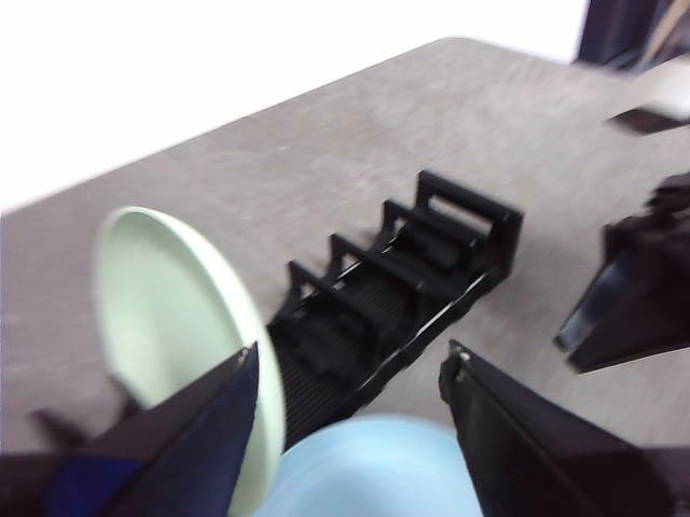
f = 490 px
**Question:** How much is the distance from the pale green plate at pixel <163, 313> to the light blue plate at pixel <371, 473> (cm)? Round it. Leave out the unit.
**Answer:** 19

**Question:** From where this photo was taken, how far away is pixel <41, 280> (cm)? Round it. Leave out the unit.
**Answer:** 54

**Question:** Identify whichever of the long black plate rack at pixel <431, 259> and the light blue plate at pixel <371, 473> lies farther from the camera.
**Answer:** long black plate rack

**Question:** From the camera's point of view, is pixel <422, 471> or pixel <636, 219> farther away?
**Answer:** pixel <422, 471>

